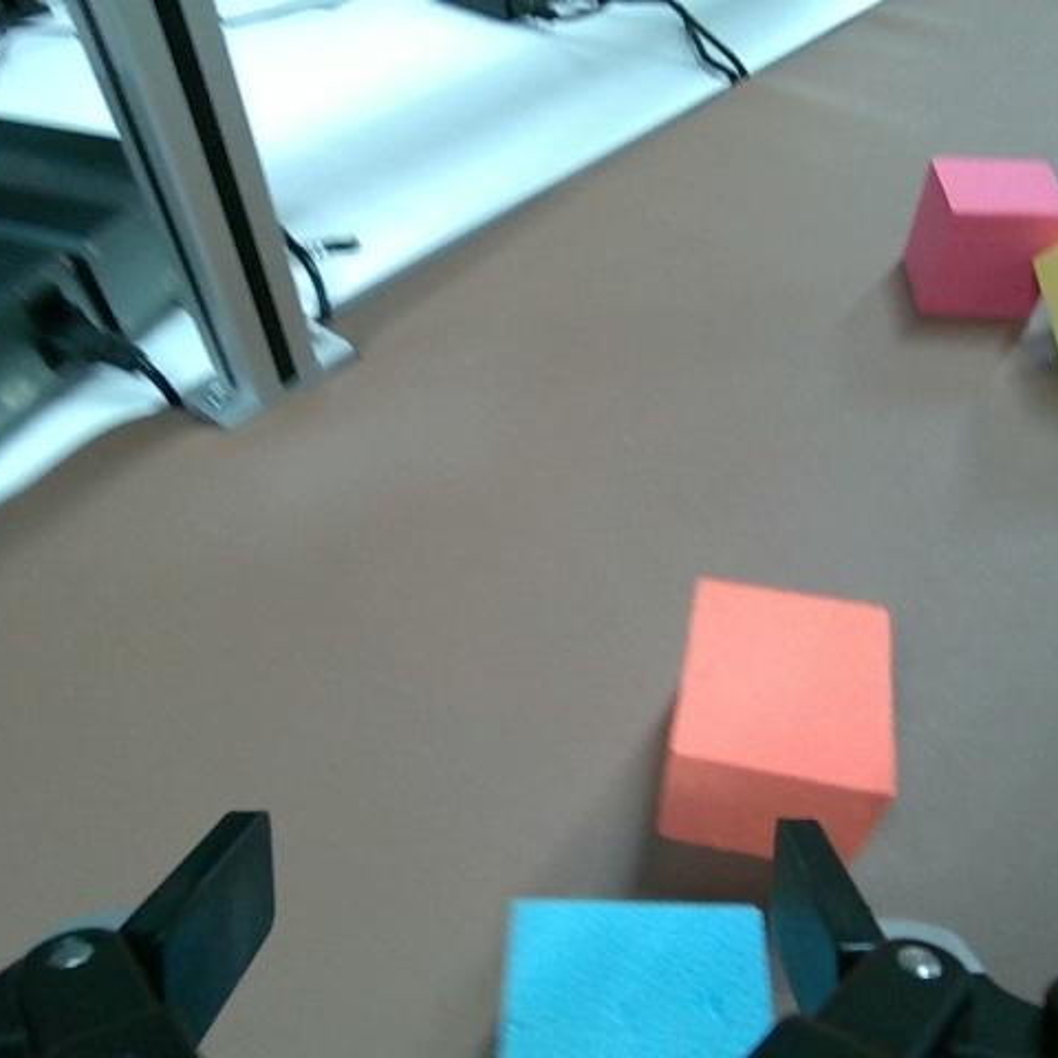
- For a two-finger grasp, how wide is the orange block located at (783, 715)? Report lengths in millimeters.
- The width of the orange block located at (783, 715) is 61 millimeters.
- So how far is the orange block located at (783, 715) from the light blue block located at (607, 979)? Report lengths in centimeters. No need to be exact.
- The real-world distance between the orange block located at (783, 715) and the light blue block located at (607, 979) is approximately 9 centimeters.
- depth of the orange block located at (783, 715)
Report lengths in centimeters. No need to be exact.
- The orange block located at (783, 715) is at a depth of 24 centimeters.
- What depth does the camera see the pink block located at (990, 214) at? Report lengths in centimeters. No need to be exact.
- The z-distance from the camera to the pink block located at (990, 214) is 42 centimeters.
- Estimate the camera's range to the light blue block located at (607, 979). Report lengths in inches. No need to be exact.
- In camera coordinates, the light blue block located at (607, 979) has a depth of 8 inches.
